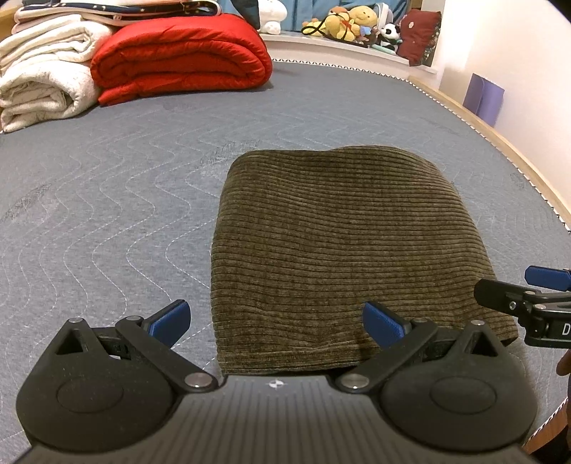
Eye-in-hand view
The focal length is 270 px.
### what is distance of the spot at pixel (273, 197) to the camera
approx. 26.3 cm

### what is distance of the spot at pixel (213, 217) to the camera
approx. 34.9 cm

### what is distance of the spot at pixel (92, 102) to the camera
approx. 65.8 cm

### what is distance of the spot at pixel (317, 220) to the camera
approx. 25.8 cm

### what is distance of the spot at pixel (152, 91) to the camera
approx. 69.5 cm

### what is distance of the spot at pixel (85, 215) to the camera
approx. 33.2 cm

